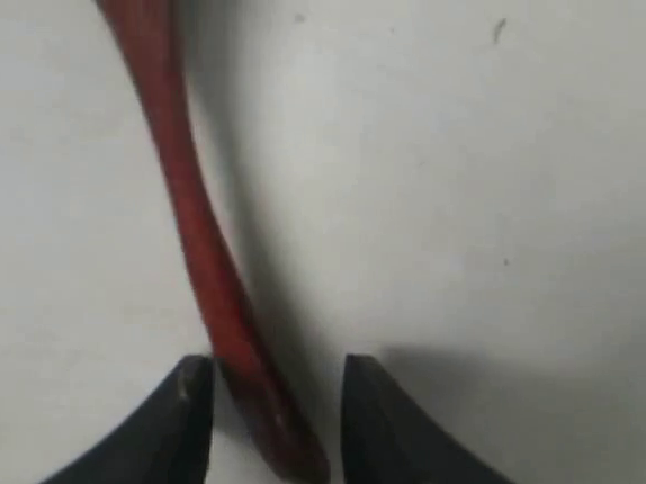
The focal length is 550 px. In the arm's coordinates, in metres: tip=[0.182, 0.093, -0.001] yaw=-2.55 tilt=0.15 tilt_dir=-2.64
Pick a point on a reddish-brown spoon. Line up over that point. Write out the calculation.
Reddish-brown spoon: pixel (144, 25)
Spot straight below the gripper: (279, 386)
Error right in the picture ≈ -0.024 m
Error up in the picture ≈ 0.074 m
Picture right, in the arm's axes = (cos(yaw), sin(yaw)) = (cos(-2.55), sin(-2.55)) = (-0.830, -0.558)
Picture up, in the arm's axes = (-sin(yaw), cos(yaw)) = (0.558, -0.830)
Move = error right · picture right + error up · picture up = -0.024 · (-0.830, -0.558) + 0.074 · (0.558, -0.830) = (0.061, -0.048) m
Goal = tip + move = (0.182, 0.093) + (0.061, -0.048) = (0.243, 0.045) m
Distance to move = √(0.061² + (-0.048)²) = 0.078 m
Lined up before moving (within 0.02 m)? 0.078 ≥ 0.02, so no
